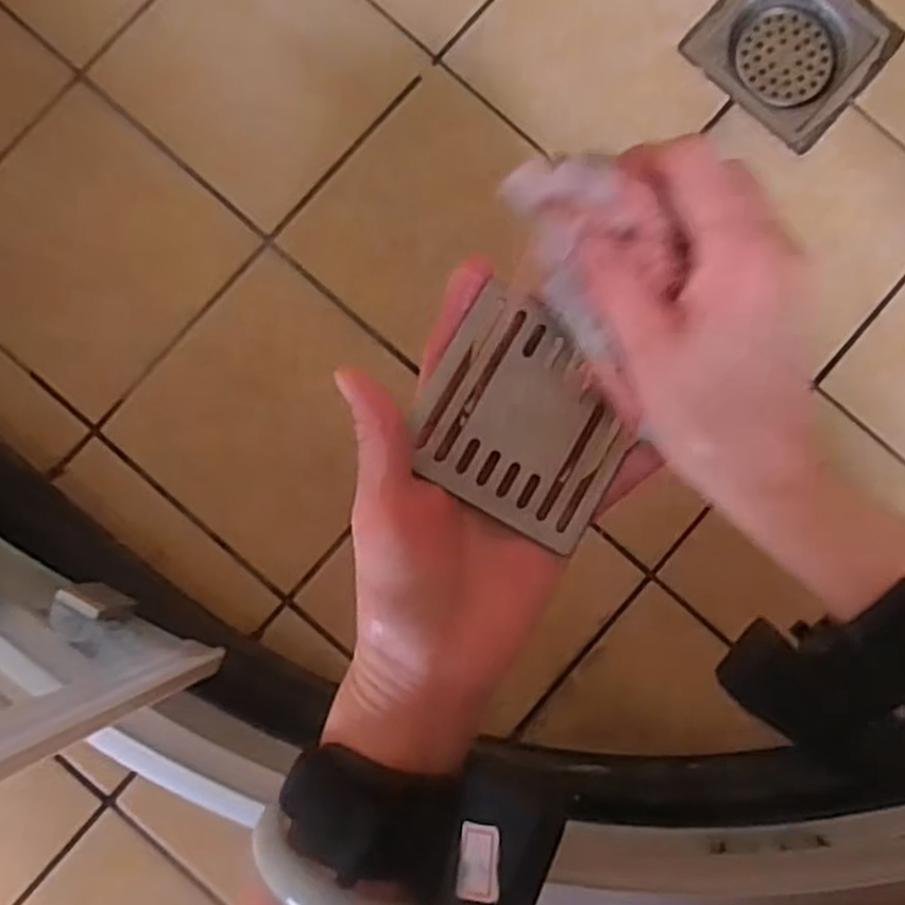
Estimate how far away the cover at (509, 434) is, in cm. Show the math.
Endpoints: (422, 376), (611, 487)
Actual span ≈ 8.4 cm
Span in the image = √((611 − 422)² + (487 − 376)²) = 219 px
Focal length ≈ 820 px
Distance from the camera = focal length × actual span ÷ span in the image = 820 × 8.4 ÷ 219 = 31.5 cm
